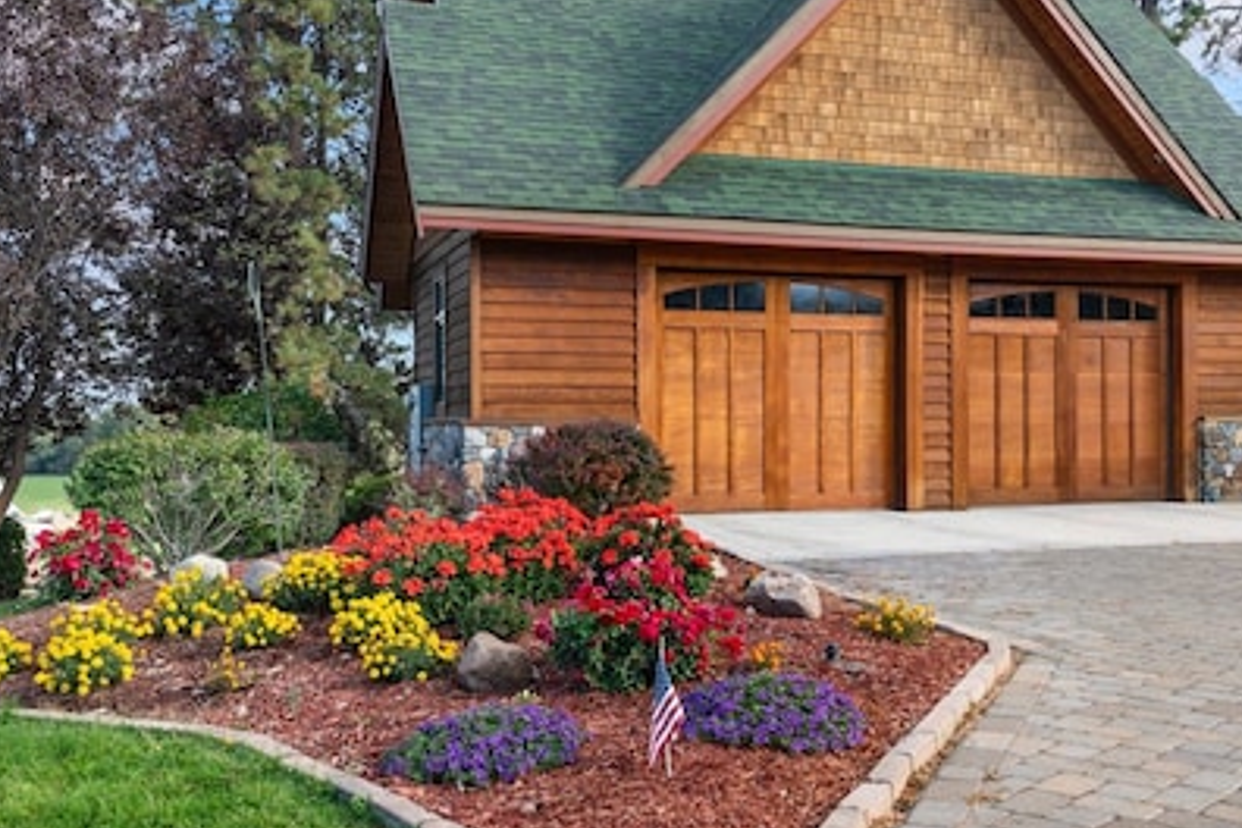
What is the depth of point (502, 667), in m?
5.078
